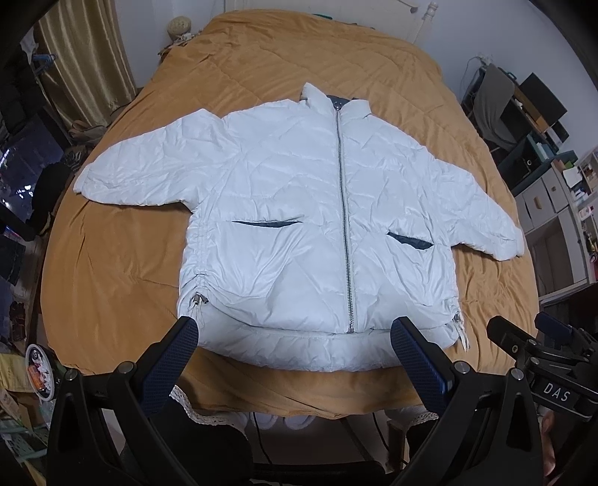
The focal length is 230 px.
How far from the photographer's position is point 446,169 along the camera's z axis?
0.540m

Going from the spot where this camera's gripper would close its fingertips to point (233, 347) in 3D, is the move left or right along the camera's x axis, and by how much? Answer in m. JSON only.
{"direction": "left", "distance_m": 0.094}

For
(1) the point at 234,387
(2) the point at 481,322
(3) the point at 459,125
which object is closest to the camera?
(1) the point at 234,387

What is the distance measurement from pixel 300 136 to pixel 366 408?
614mm

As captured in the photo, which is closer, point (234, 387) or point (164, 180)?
point (234, 387)

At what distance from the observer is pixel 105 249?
365 millimetres

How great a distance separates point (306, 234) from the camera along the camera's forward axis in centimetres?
41.6

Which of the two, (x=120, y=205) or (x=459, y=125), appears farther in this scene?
(x=459, y=125)

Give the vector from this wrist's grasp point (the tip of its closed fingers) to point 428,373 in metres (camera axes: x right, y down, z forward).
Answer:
(0.052, 0.016, -0.060)

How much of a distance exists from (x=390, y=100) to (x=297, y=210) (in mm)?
698

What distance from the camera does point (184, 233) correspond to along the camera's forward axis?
403 millimetres

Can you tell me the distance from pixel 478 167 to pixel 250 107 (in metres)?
0.833

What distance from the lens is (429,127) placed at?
685 mm

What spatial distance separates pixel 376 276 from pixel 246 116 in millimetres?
508

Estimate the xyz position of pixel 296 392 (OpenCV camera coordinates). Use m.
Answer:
(-0.002, 0.240, 0.324)

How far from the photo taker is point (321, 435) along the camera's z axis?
669 mm

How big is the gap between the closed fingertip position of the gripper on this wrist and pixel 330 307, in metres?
0.234

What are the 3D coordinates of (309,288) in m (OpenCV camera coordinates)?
(0.018, 0.067, 0.361)

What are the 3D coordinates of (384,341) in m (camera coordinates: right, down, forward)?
(0.141, 0.155, 0.337)

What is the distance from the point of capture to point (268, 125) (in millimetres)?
527

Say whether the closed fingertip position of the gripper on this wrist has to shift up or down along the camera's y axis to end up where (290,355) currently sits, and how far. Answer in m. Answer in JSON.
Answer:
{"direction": "down", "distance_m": 0.125}

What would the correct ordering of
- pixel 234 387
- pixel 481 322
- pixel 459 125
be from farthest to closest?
pixel 459 125
pixel 481 322
pixel 234 387

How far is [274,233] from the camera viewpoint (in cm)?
41.2

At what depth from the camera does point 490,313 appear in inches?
16.57

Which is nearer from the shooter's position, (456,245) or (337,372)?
(337,372)

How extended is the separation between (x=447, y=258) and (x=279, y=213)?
1.224 feet

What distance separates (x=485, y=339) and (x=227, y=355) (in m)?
0.575
